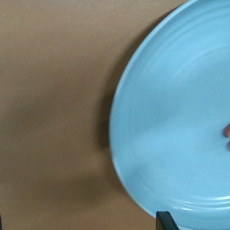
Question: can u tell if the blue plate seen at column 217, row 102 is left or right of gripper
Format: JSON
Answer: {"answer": "right"}

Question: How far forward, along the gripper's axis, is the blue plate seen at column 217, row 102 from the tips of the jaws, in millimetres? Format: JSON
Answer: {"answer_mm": 47}

